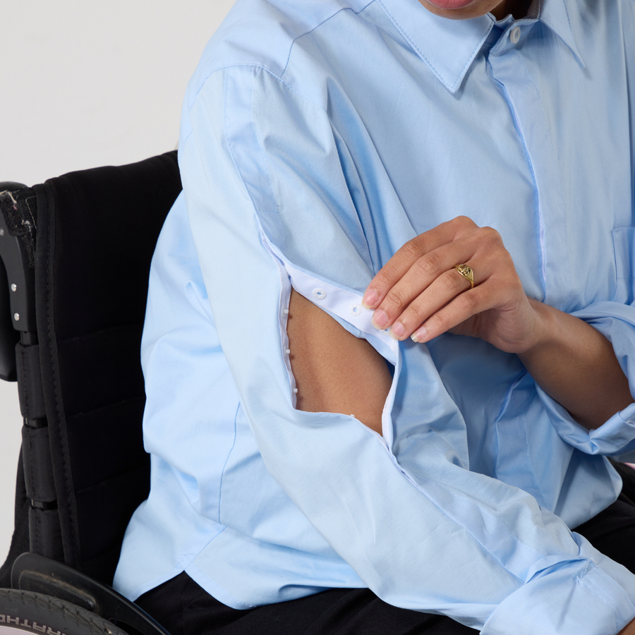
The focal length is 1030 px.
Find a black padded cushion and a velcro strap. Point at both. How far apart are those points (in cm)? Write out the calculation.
Black padded cushion: pixel (97, 345), depth ≈ 105.3 cm
Velcro strap: pixel (37, 464), depth ≈ 101.8 cm
Offset in the image plane ≈ 12.8 cm
Depth offset = 105.3 − 101.8 = 3.5 cm
Straight-line distance = √(offset in the image plane² + depth offset²) = √(12.8² + 3.5²) = 13.3 cm
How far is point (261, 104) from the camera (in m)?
0.850
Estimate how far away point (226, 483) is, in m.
0.953
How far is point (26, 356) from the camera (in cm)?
101.3
